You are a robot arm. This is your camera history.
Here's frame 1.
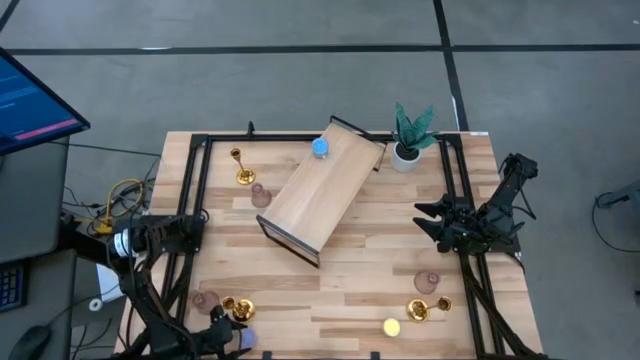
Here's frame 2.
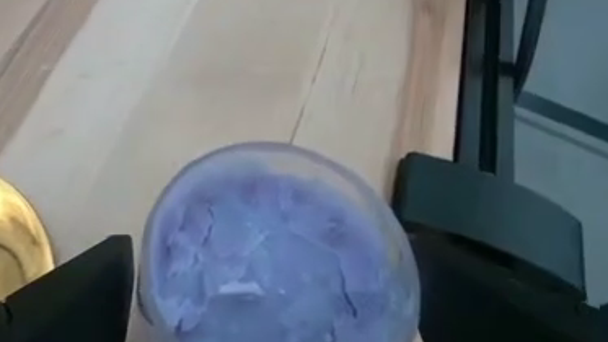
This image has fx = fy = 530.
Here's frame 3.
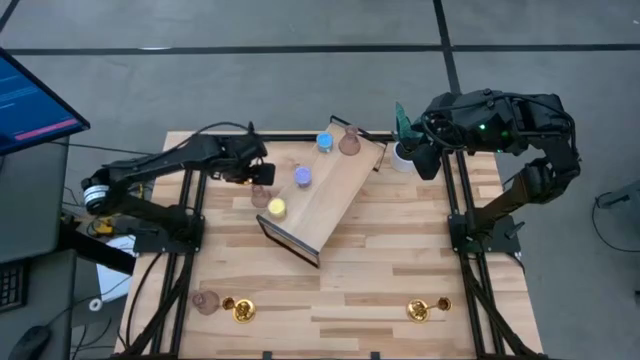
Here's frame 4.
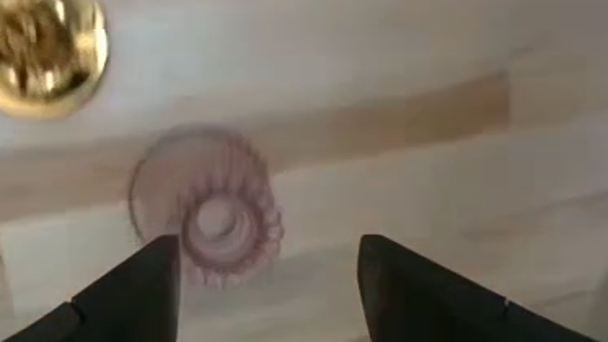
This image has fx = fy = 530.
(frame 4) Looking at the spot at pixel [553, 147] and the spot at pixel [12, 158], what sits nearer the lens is the spot at pixel [12, 158].
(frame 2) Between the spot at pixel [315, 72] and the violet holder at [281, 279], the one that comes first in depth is the violet holder at [281, 279].
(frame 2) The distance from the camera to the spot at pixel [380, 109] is 182 millimetres.
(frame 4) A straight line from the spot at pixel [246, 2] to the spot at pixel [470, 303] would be 206 millimetres long.
